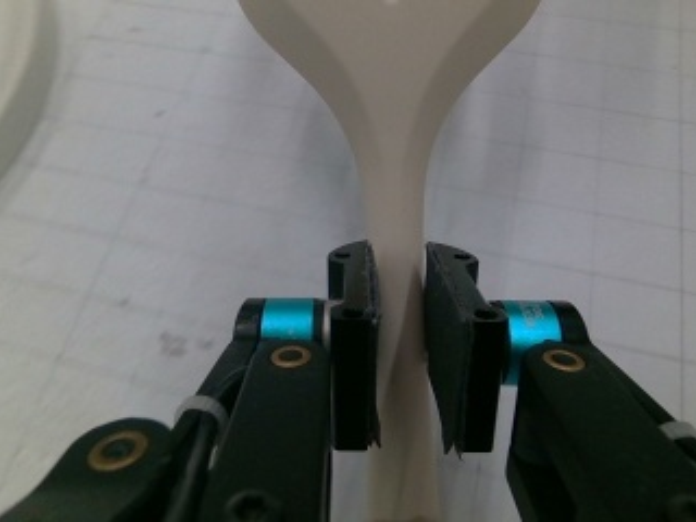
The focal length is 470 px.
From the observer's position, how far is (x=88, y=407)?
0.130 m

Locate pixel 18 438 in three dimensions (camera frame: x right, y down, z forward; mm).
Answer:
(-90, 48, 128)

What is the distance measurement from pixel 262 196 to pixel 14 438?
3.79 inches

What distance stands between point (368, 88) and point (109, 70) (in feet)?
0.405

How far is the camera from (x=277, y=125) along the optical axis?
160 millimetres

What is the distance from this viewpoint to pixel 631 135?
148mm

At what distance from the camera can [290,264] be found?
14.1 centimetres

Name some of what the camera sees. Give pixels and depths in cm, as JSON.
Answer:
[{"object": "handle", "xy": [396, 207], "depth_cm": 10.1}]

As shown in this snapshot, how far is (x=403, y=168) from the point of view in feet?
0.339

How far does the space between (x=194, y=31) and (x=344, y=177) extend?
0.291 feet

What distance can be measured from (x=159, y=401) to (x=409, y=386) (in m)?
0.075

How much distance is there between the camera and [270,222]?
0.147m

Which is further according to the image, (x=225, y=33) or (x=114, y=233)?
(x=225, y=33)

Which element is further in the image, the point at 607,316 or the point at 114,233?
the point at 114,233

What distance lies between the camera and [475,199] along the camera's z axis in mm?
144

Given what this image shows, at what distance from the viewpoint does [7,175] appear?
162 millimetres

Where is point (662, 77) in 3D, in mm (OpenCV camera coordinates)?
(105, -62, 156)

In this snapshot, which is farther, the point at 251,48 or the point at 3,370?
the point at 251,48
